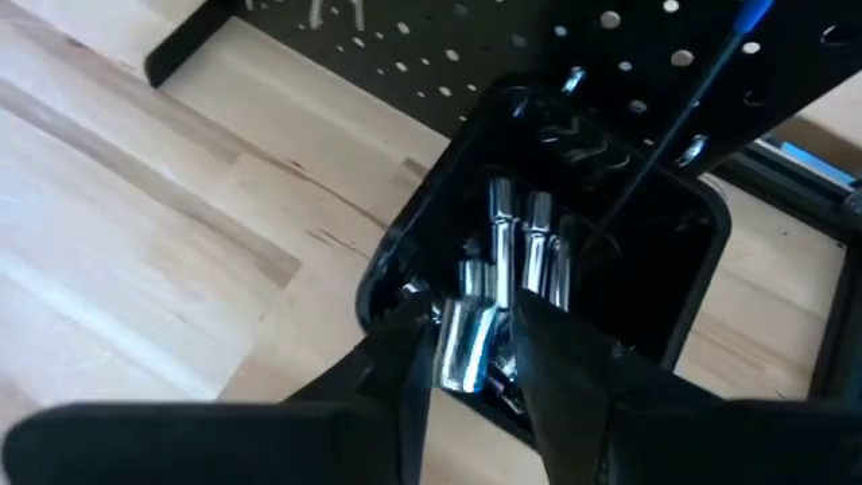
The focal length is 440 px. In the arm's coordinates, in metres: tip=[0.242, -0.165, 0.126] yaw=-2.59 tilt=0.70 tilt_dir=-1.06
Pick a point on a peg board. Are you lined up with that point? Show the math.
Peg board: at (435, 47)
Spot straight below the gripper: (454, 334)
Gap right in the image ≈ -0.006 m
Gap up in the image ≈ 0.127 m
Image right, in the arm's axes = (cos(yaw), sin(yaw)) = (cos(-2.59), sin(-2.59)) = (-0.852, -0.524)
Image up, in the arm's axes = (-sin(yaw), cos(yaw)) = (0.524, -0.852)
Move = gap right * image right + gap up * image up = -0.006 * (-0.852, -0.524) + 0.127 * (0.524, -0.852) = (0.072, -0.105) m
New position = tip + move = (0.242, -0.165) + (0.072, -0.105) = (0.314, -0.270) m
Distance to move = sqrt(0.072^2 + (-0.105)^2) = 0.127 m
Lined up (within 0.02 m)? 0.127 >= 0.02, so no
